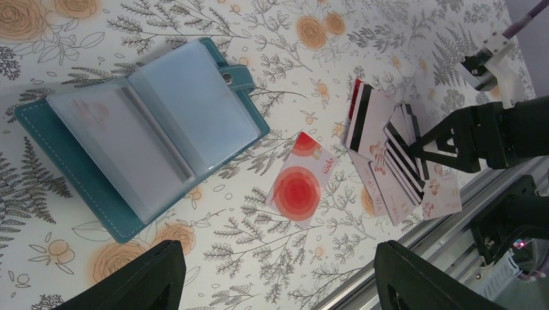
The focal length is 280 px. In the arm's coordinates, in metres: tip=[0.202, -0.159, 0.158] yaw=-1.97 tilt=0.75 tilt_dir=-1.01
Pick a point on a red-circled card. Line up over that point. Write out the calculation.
Red-circled card: at (309, 165)
Where the gripper would land: (193, 222)
Error right in the image ≈ 0.115 m
Error up in the image ≈ 0.053 m
Image right, in the arm's axes = (cos(yaw), sin(yaw)) = (cos(-1.97), sin(-1.97)) = (-0.389, -0.921)
Image up, in the arm's axes = (-sin(yaw), cos(yaw)) = (0.921, -0.389)
Move = error right * image right + error up * image up = 0.115 * (-0.389, -0.921) + 0.053 * (0.921, -0.389) = (0.004, -0.127) m
Target = tip + move = (0.202, -0.159) + (0.004, -0.127) = (0.206, -0.286) m
Distance to move = sqrt(0.004^2 + (-0.127)^2) = 0.127 m
Lined up to begin with (within 0.02 m)? 0.127 >= 0.02, so no
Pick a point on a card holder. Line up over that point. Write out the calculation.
Card holder: at (39, 119)
Where the gripper would land: (193, 222)
Error right in the image ≈ -0.100 m
Error up in the image ≈ 0.067 m
Image right, in the arm's axes = (cos(yaw), sin(yaw)) = (cos(-1.97), sin(-1.97)) = (-0.389, -0.921)
Image up, in the arm's axes = (-sin(yaw), cos(yaw)) = (0.921, -0.389)
Move = error right * image right + error up * image up = -0.100 * (-0.389, -0.921) + 0.067 * (0.921, -0.389) = (0.101, 0.066) m
Target = tip + move = (0.202, -0.159) + (0.101, 0.066) = (0.303, -0.093) m
Distance to move = sqrt(0.101^2 + 0.066^2) = 0.121 m
Lined up to begin with (within 0.02 m)? 0.121 >= 0.02, so no
